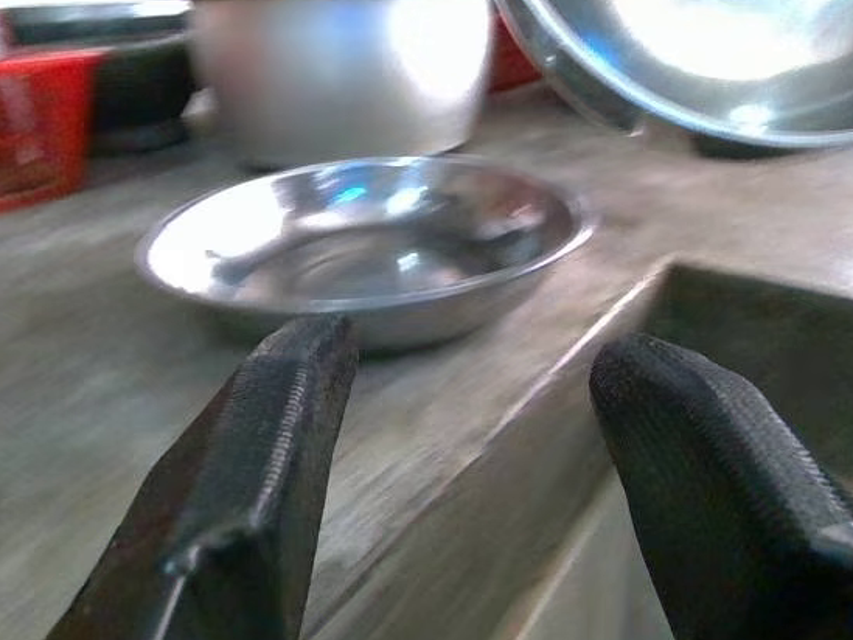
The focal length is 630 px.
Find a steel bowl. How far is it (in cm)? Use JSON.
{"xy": [417, 247], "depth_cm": 27.9}
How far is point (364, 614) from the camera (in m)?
0.13
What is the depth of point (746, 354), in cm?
25.5
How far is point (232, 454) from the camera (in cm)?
6.2
